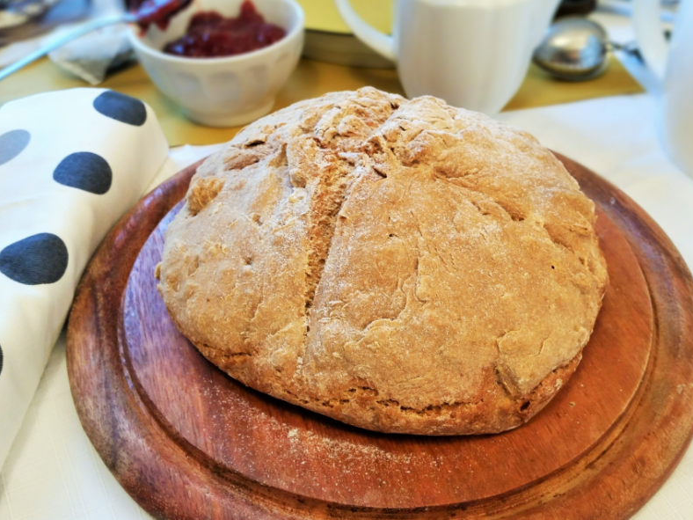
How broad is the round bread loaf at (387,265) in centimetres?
about 18.3 centimeters
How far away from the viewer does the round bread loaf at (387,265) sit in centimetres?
about 27.0 centimeters
